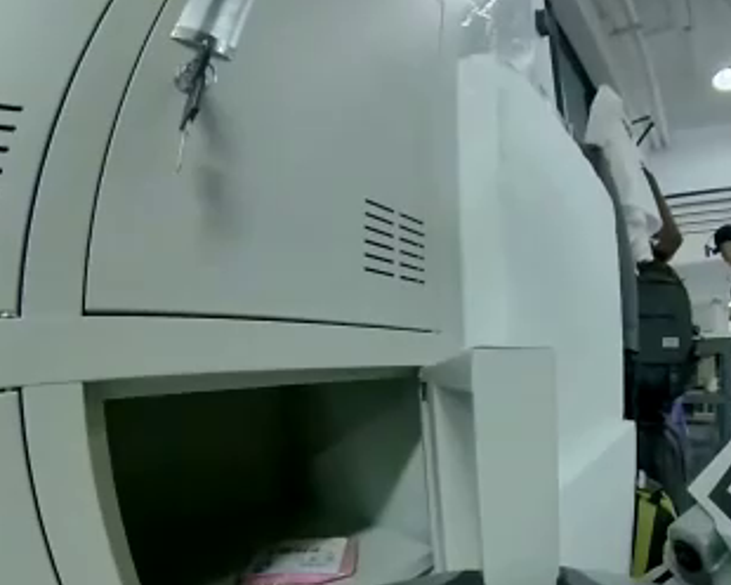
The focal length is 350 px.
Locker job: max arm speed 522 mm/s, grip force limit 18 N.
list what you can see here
Grey metal lockers with one open compartment, keys hanging from a lock, a pink and white item inside, a dark backpack, hanging clothes or cloth, and a ceiling light.
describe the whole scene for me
The camera is close to a bank of pale grey metal lockers, with one lower compartment open and a pink and white item lying inside. Keys hang in front of the closed door above it. Off to the right there's a dark backpack, some hanging white cloth and a room with a lit ceiling light.
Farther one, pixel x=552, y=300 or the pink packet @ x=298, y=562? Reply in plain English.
For pixel x=552, y=300 versus the pink packet @ x=298, y=562, the deeper object is pixel x=552, y=300.
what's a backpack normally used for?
It's used for carrying belongings on your back.
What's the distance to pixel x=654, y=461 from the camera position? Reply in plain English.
The camera depth at pixel x=654, y=461 is 88.8cm.
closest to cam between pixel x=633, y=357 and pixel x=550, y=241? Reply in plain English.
For pixel x=633, y=357 versus pixel x=550, y=241, closer to the camera is pixel x=550, y=241.
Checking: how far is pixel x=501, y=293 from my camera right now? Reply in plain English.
Measured from the camera, pixel x=501, y=293 is 35.3cm away.
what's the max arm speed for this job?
522 mm/s
